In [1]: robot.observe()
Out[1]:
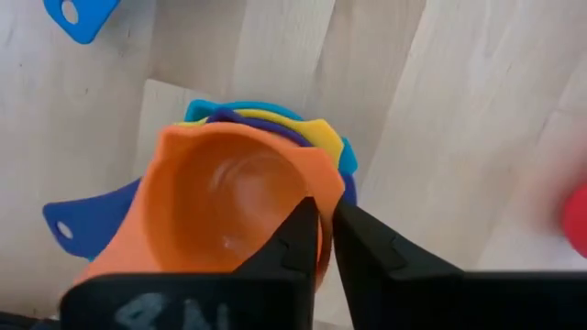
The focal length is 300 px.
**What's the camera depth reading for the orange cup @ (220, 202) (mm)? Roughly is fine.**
133 mm

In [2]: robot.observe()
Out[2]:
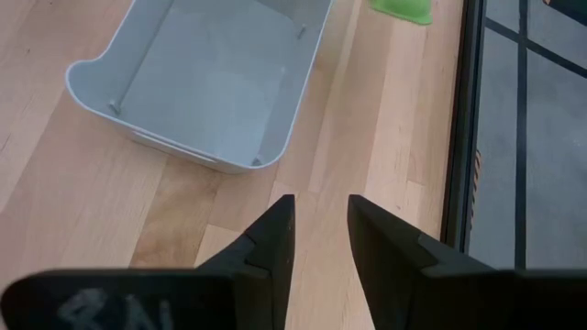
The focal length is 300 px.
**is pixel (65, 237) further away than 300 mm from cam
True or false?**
false

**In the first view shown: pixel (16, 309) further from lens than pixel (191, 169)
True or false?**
true

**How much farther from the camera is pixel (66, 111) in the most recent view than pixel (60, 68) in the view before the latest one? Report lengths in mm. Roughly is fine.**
66 mm

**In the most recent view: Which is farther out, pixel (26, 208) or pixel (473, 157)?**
pixel (473, 157)

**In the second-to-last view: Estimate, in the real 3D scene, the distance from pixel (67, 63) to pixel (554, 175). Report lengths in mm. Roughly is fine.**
295 mm

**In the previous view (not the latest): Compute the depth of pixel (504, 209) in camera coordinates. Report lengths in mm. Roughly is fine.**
189 mm

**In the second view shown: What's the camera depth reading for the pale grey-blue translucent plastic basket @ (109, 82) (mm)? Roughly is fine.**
223 mm

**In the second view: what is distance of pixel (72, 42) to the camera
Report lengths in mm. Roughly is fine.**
247 mm

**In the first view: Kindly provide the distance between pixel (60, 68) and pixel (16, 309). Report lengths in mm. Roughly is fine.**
175 mm

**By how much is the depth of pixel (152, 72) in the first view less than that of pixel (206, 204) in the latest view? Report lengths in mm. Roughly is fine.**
86 mm

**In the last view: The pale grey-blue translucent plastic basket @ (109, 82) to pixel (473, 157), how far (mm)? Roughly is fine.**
365 mm

